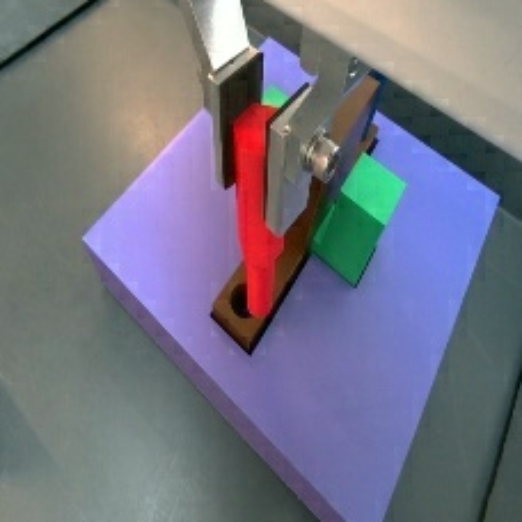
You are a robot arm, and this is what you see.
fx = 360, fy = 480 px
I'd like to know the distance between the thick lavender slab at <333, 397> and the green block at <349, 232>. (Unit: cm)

About 7.6 centimetres

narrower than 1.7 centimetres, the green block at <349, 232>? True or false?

False

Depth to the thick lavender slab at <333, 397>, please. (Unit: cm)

About 21.6 centimetres

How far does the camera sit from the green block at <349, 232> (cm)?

About 22.1 centimetres

